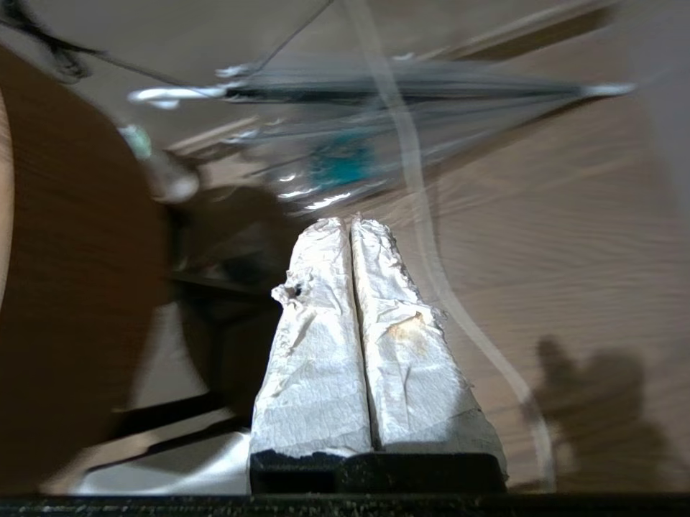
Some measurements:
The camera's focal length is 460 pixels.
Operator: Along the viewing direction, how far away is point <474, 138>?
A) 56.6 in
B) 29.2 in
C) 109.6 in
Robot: B)
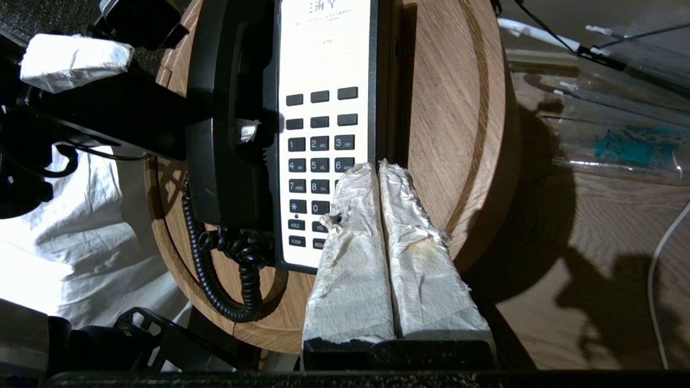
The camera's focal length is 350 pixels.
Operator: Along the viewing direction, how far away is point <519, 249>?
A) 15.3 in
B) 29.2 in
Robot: B)
